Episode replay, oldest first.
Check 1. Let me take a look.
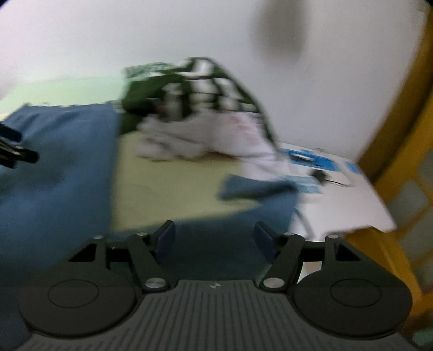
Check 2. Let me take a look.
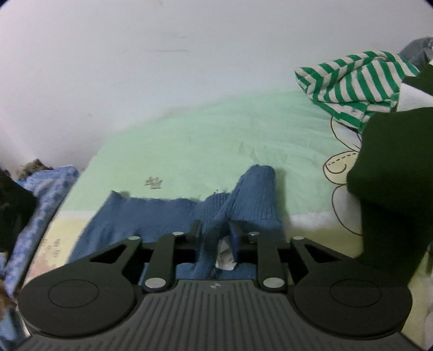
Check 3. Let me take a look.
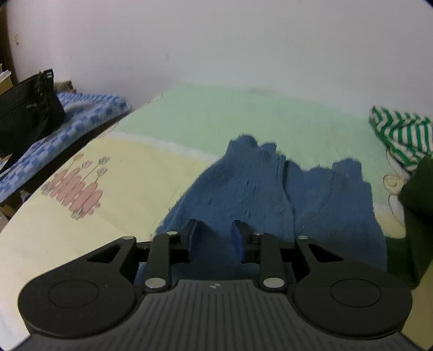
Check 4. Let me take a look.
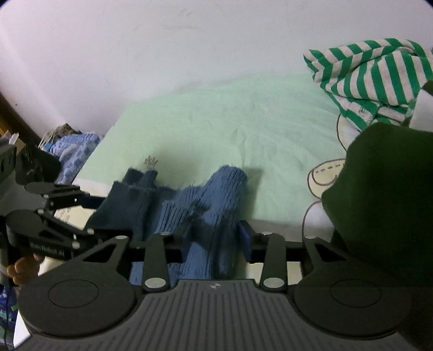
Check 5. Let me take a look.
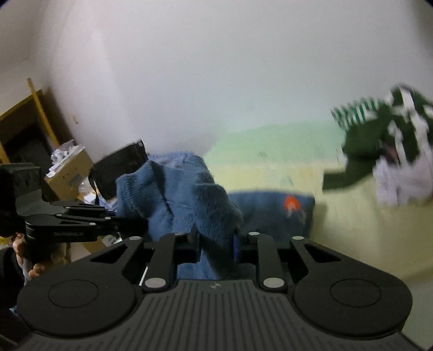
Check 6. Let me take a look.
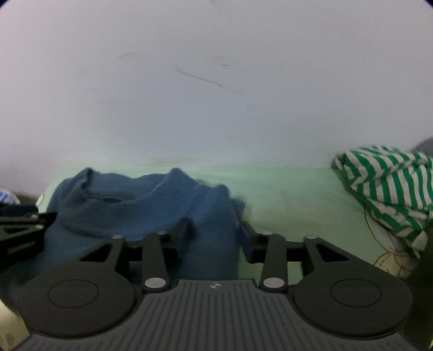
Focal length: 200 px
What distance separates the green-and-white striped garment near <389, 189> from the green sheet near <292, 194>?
13.6 cm
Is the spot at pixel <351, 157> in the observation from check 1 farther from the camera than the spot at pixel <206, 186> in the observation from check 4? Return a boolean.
True
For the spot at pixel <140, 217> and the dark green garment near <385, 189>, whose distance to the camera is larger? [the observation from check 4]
The spot at pixel <140, 217>
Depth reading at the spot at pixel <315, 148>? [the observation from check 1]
87.4 cm
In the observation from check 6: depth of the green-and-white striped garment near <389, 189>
18.4 cm
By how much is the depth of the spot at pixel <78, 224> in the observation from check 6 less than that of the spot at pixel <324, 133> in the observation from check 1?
67.8 cm
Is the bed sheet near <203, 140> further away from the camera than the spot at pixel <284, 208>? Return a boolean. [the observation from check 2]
True
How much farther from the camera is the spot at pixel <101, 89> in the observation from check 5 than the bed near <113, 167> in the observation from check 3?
79.8 cm
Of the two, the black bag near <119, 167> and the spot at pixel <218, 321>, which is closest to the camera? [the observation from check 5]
The spot at pixel <218, 321>
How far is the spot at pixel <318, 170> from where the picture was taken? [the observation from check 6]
28.3 cm
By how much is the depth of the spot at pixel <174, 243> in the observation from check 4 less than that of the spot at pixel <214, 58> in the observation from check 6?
11.9 cm
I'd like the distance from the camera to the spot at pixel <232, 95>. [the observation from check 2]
33.1 cm
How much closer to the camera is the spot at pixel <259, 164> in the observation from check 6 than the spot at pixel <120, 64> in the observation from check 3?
19.3 cm
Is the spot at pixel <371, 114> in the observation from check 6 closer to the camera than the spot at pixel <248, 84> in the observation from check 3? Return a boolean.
True
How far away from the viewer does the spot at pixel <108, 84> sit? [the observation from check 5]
97.9 cm
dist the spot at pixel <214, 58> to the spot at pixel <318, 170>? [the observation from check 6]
21.9 cm
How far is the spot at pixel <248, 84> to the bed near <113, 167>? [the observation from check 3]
31.5 cm
